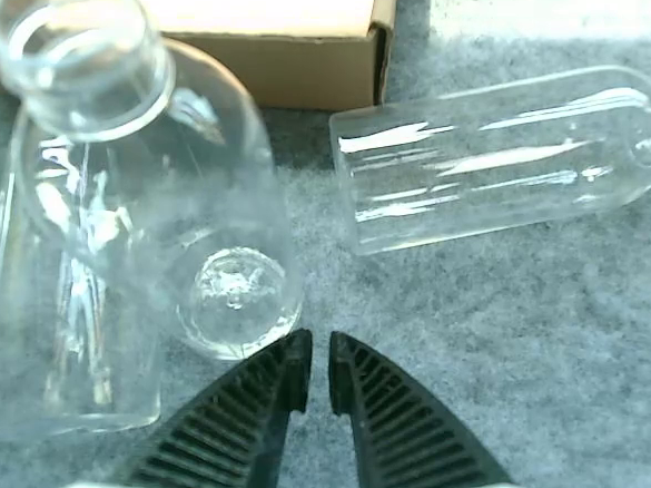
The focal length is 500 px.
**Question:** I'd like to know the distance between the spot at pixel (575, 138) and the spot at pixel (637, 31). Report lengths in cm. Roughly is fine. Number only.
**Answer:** 5

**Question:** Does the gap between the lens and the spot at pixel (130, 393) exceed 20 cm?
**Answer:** no

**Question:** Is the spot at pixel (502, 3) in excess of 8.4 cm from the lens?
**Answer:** yes

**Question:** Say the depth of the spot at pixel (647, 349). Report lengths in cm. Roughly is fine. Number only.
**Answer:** 14

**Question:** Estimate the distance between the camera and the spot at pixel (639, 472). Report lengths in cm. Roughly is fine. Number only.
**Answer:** 13

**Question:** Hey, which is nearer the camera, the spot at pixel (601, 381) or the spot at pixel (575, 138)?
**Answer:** spot at pixel (601, 381)

